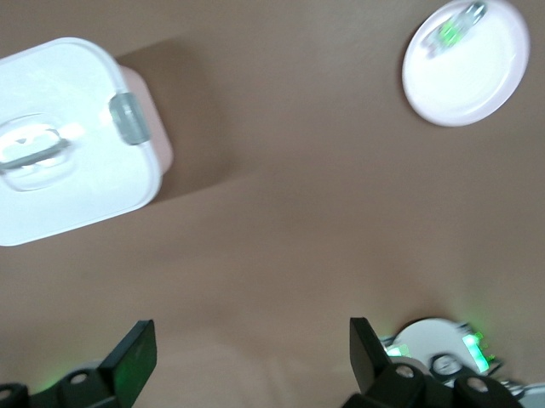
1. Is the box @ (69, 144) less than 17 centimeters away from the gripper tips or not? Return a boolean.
False
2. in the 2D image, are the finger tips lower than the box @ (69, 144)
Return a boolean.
True
